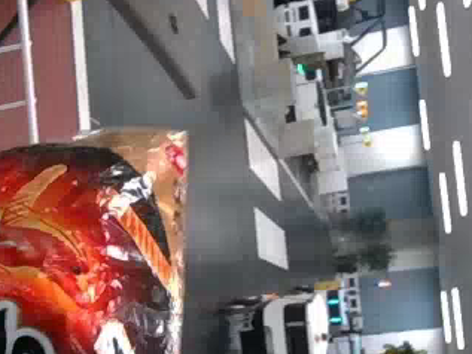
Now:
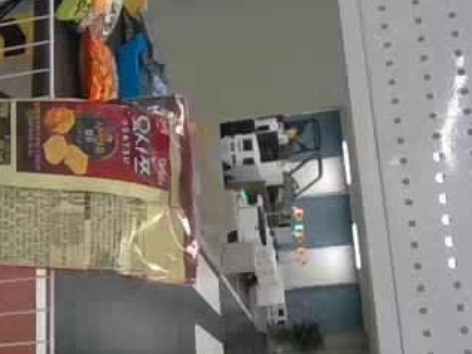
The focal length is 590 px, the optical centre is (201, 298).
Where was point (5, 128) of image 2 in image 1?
out of view
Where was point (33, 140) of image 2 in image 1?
out of view
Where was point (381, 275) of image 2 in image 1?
out of view
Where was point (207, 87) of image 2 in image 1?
out of view
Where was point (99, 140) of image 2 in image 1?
out of view
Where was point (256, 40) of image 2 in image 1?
out of view
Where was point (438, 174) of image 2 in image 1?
out of view
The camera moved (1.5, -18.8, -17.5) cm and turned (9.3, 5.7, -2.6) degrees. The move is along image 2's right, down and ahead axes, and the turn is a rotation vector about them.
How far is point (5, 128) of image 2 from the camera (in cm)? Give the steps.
In image 1: out of view, so can't triangulate
Depth by eye ≈ 41.1 cm
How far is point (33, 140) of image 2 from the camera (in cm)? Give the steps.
In image 1: out of view, so can't triangulate
Depth by eye ≈ 41.4 cm
